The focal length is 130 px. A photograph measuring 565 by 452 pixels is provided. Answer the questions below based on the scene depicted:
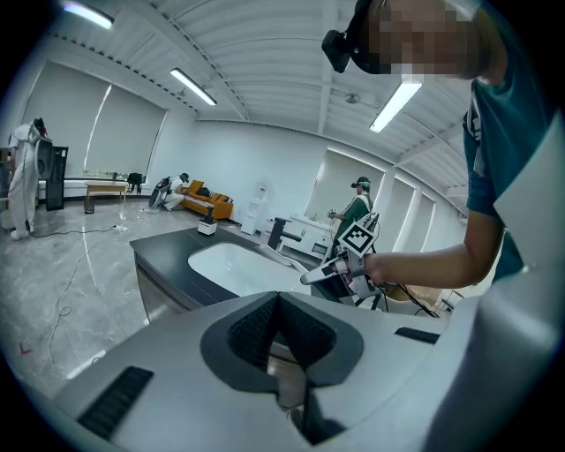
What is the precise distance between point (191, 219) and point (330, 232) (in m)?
3.12

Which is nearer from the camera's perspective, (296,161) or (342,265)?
(342,265)

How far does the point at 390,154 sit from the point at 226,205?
4244mm

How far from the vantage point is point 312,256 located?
9.505 feet

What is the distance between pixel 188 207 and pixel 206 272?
376.0cm

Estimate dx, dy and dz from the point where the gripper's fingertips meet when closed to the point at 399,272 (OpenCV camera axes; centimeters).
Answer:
(25.5, 5.1, 11.9)

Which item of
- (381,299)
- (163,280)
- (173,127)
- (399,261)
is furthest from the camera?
(173,127)

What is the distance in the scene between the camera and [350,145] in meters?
2.60

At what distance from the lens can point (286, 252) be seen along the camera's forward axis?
283.9cm

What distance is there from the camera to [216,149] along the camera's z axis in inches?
132.29

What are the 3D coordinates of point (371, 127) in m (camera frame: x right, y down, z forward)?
(1.446, -1.569, 1.604)

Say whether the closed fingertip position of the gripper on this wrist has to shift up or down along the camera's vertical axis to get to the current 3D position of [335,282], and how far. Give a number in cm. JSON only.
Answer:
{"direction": "down", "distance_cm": 8.4}

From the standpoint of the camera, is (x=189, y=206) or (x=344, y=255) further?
(x=189, y=206)

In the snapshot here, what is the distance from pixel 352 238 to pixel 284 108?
331.2cm

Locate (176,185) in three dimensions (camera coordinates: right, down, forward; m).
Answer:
(-2.514, -0.949, 2.648)

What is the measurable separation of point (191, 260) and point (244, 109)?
3.80 meters

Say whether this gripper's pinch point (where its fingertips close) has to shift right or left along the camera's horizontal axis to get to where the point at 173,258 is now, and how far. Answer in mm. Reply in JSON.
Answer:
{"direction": "left", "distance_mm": 356}

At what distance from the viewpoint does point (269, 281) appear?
0.59 m

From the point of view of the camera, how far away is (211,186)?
11.631 ft

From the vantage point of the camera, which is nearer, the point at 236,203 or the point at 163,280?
the point at 163,280

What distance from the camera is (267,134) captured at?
3.08 m

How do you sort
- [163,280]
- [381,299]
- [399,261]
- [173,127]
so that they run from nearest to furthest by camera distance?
[399,261], [163,280], [381,299], [173,127]

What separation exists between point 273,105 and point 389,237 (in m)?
4.29

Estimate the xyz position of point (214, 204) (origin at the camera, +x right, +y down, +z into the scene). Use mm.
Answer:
(-1569, -492, 2920)

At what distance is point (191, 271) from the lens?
34.2 centimetres

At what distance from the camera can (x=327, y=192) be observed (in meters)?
3.09

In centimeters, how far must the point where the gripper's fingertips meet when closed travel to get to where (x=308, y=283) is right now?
21.4
